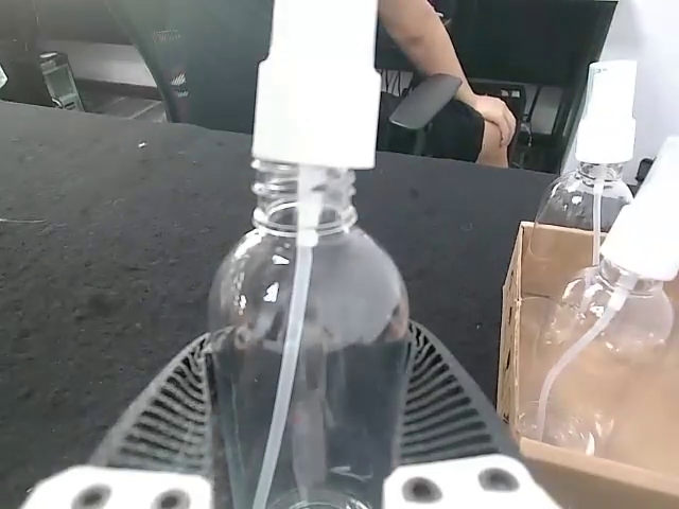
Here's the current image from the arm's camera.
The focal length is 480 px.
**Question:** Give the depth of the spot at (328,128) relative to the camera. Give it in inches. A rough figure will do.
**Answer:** about 3 inches

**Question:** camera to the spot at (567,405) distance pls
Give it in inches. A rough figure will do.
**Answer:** about 9 inches

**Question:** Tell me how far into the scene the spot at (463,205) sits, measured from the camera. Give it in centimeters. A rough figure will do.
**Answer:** about 35 centimeters

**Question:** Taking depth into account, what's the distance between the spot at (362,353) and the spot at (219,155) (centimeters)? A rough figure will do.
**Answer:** about 35 centimeters

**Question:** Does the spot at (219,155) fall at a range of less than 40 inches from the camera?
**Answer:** yes

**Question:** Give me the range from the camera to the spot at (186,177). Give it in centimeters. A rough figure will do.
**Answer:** about 39 centimeters

